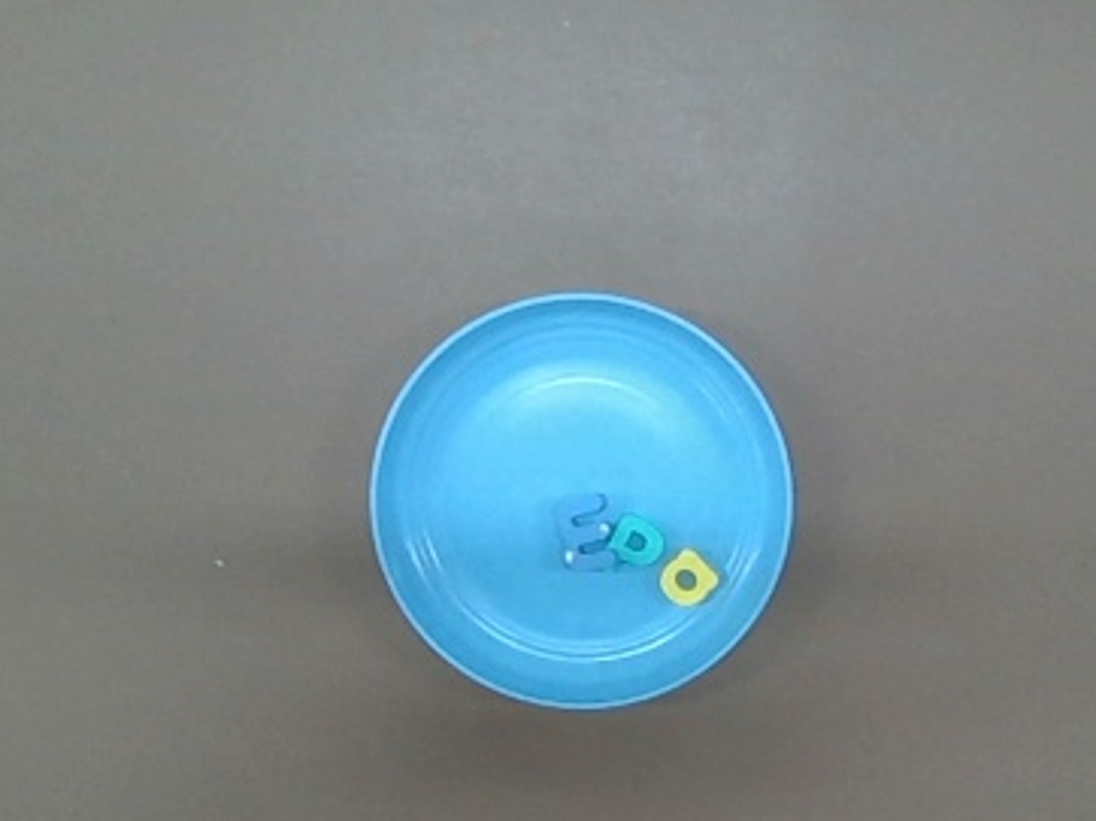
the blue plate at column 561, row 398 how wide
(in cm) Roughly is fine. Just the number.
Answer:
20
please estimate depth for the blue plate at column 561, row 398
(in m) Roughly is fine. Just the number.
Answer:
0.56
